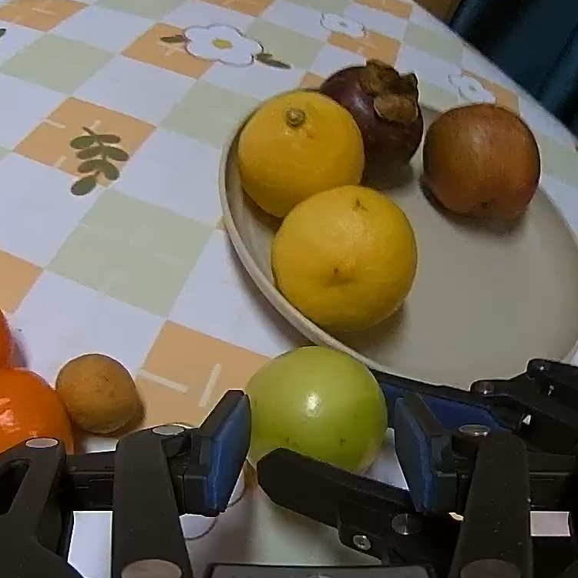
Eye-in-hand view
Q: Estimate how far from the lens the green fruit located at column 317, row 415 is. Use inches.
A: 5.9 in
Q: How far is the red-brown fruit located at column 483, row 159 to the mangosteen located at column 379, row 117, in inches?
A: 2.1 in
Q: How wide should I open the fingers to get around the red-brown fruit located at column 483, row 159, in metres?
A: 0.060 m
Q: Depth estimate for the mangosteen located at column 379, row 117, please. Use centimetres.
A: 25.1 cm
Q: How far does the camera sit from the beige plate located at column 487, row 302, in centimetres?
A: 26.2 cm
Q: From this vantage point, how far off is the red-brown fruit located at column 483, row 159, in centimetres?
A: 26.2 cm
